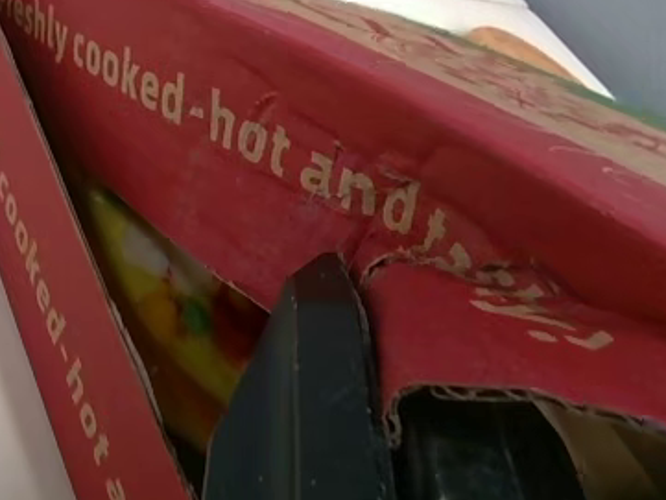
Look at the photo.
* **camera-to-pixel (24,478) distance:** 14.0cm
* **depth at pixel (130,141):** 13.6cm
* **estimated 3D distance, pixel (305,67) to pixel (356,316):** 4.1cm
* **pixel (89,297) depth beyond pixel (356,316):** 5.9cm
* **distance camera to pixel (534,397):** 6.3cm
